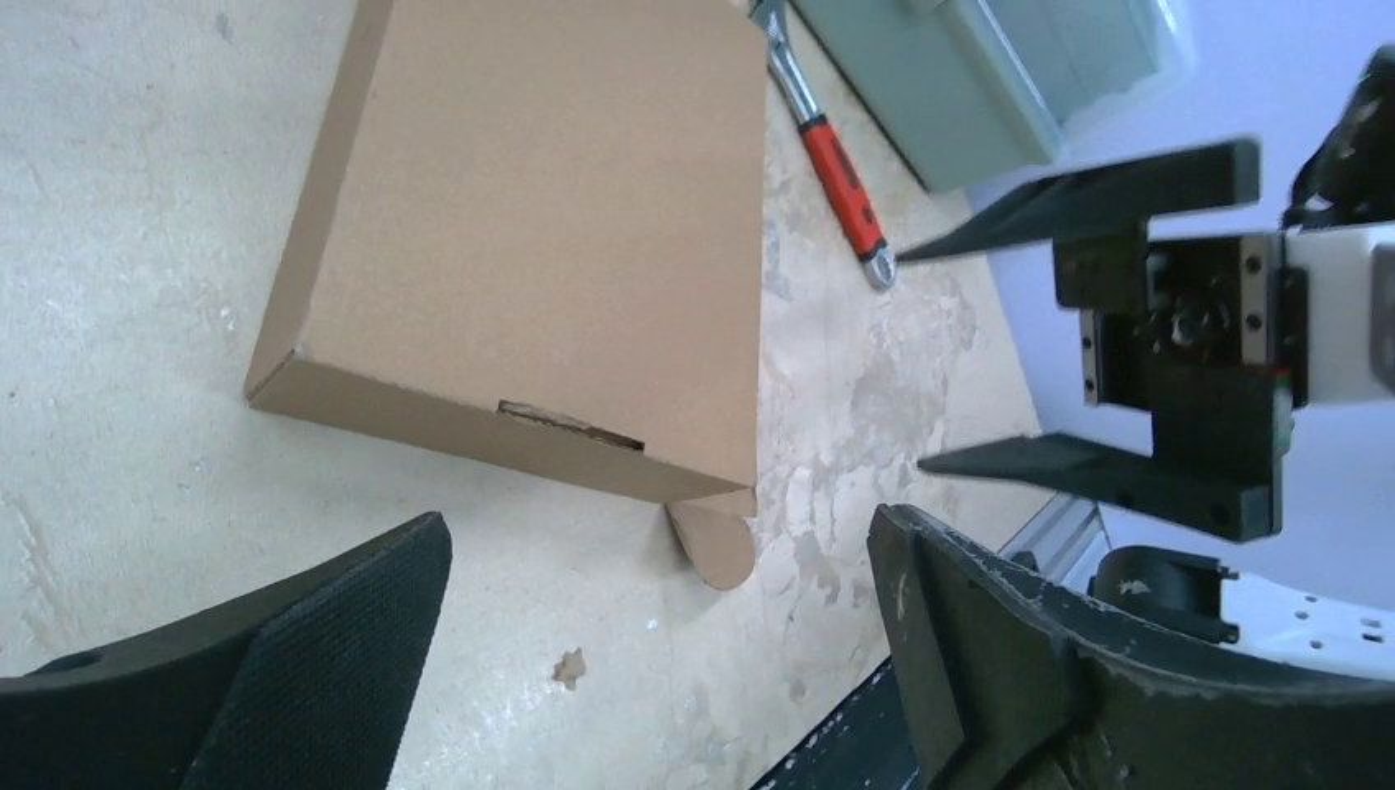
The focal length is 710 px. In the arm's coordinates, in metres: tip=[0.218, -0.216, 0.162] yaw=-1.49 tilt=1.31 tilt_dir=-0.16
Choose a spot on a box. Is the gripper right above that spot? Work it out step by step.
Box: at (510, 325)
Where the gripper would land: (401, 582)
Offset right in the picture ≈ 0.000 m
Offset up in the picture ≈ 0.078 m
Picture right, in the arm's axes = (cos(yaw), sin(yaw)) = (cos(-1.49), sin(-1.49)) = (0.081, -0.997)
Picture up, in the arm's axes = (-sin(yaw), cos(yaw)) = (0.997, 0.081)
Move = offset right × picture right + offset up × picture up = 0.000 × (0.081, -0.997) + 0.078 × (0.997, 0.081) = (0.078, 0.006) m
New position = tip + move = (0.218, -0.216) + (0.078, 0.006) = (0.296, -0.210) m
Distance to move = √(0.078² + 0.006²) = 0.078 m
Lined up (within 0.02 m)? 0.078 ≥ 0.02, so no
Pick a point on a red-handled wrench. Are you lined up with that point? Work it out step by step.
Red-handled wrench: at (849, 201)
Where the gripper would land: (401, 582)
Offset right in the picture ≈ 0.269 m
Offset up in the picture ≈ 0.291 m
Picture right, in the arm's axes = (cos(yaw), sin(yaw)) = (cos(-1.49), sin(-1.49)) = (0.081, -0.997)
Picture up, in the arm's axes = (-sin(yaw), cos(yaw)) = (0.997, 0.081)
Move = offset right × picture right + offset up × picture up = 0.269 × (0.081, -0.997) + 0.291 × (0.997, 0.081) = (0.312, -0.245) m
New position = tip + move = (0.218, -0.216) + (0.312, -0.245) = (0.530, -0.461) m
Distance to move = √(0.312² + (-0.245)²) = 0.397 m
Lined up (within 0.02 m)? 0.397 ≥ 0.02, so no
